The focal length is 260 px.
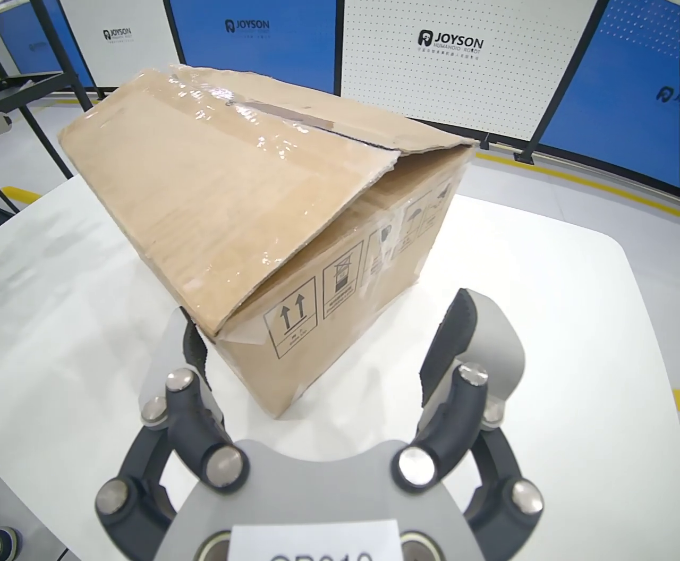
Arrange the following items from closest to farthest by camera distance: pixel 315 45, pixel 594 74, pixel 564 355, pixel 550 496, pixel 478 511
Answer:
pixel 478 511 < pixel 550 496 < pixel 564 355 < pixel 594 74 < pixel 315 45

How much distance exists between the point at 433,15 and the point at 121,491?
234.7 cm

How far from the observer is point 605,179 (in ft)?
5.709

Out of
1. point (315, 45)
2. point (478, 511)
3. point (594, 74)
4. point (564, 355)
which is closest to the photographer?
point (478, 511)

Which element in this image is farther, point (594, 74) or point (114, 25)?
point (114, 25)

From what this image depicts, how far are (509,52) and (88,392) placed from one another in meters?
2.414

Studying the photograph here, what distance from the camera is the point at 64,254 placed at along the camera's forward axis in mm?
344

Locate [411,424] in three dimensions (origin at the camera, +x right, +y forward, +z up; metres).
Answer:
(0.069, 0.229, -0.123)

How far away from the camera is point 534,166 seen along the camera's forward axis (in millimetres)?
1817

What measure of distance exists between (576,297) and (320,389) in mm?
345

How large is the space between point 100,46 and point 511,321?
3.968 meters

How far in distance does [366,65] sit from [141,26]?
80.89 inches

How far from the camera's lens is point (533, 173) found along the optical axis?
1.753 meters

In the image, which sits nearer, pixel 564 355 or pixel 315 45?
pixel 564 355

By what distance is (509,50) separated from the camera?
145.8 centimetres

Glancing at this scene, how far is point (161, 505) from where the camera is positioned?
0.068 m

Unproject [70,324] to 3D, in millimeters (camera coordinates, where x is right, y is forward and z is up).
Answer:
(-295, 277, -42)

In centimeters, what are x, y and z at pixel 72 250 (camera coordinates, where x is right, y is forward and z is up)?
(-37.1, 34.9, 5.2)

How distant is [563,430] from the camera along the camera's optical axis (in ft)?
0.743

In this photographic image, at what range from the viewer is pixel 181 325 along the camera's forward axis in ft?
0.337

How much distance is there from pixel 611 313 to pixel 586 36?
211.7cm

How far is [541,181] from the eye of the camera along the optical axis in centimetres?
168.8

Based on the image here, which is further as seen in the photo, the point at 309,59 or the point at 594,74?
the point at 309,59
